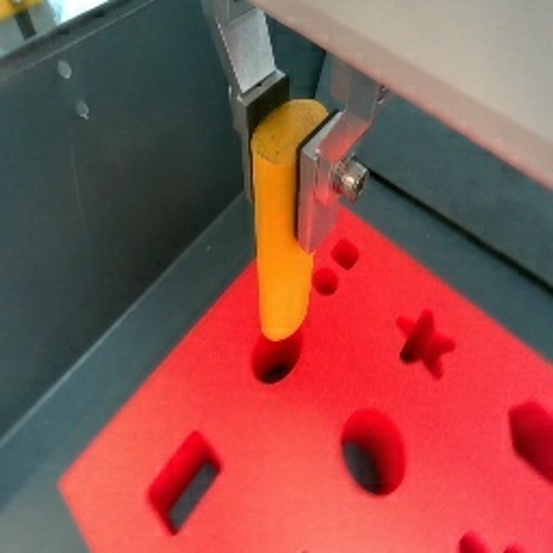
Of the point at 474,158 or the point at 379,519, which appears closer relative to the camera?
the point at 379,519

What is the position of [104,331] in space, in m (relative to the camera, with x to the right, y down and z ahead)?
(-0.134, 0.034, 0.271)

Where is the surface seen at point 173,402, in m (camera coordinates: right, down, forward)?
(-0.056, 0.055, 0.196)

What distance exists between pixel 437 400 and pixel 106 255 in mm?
241

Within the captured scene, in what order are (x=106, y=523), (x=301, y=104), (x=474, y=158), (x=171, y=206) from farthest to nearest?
(x=474, y=158) → (x=171, y=206) → (x=106, y=523) → (x=301, y=104)

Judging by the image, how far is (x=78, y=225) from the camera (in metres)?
0.235

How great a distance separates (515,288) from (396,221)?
111 mm

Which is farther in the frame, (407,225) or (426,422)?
(407,225)

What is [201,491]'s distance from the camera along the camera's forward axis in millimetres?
217

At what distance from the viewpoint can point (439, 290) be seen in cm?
23.4

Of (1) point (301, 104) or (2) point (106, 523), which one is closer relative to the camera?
(1) point (301, 104)

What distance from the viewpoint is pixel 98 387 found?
0.823 ft

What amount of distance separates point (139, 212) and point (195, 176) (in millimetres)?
57

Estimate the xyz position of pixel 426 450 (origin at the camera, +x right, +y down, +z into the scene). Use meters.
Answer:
(0.087, 0.072, 0.185)

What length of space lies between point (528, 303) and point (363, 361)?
0.186 m

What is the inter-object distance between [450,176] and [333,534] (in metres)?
0.269

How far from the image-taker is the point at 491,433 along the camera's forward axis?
19.0 centimetres

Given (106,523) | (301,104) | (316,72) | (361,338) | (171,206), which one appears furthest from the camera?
(316,72)

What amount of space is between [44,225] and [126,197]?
57 millimetres

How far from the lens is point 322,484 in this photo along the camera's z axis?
176mm

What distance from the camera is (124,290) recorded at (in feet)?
0.902

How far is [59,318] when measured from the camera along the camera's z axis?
241 mm

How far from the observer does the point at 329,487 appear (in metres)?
0.176
